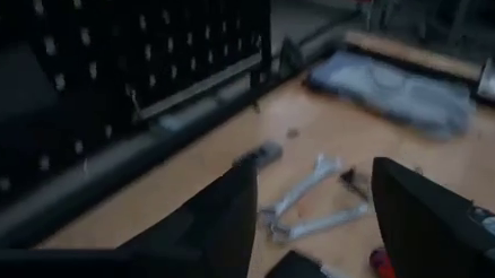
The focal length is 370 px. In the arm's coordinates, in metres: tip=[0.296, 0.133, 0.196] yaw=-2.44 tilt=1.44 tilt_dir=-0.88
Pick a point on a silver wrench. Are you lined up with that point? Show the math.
Silver wrench: at (328, 165)
Where the gripper would land if it went straight down: below the picture
Gap right in the picture ~ 0.071 m
Gap up in the picture ~ 0.273 m
Picture right, in the arm's axes = (cos(yaw), sin(yaw)) = (cos(-2.44), sin(-2.44)) = (-0.764, -0.645)
Picture up, in the arm's axes = (-sin(yaw), cos(yaw)) = (0.645, -0.764)
Move = gap right * picture right + gap up * picture up = 0.071 * (-0.764, -0.645) + 0.273 * (0.645, -0.764) = (0.122, -0.254) m
New position = tip + move = (0.296, 0.133) + (0.122, -0.254) = (0.418, -0.121) m
Distance to move = sqrt(0.122**2 + (-0.254)**2) = 0.282 m
Lined up (within 0.02 m)? 0.282 >= 0.02, so no
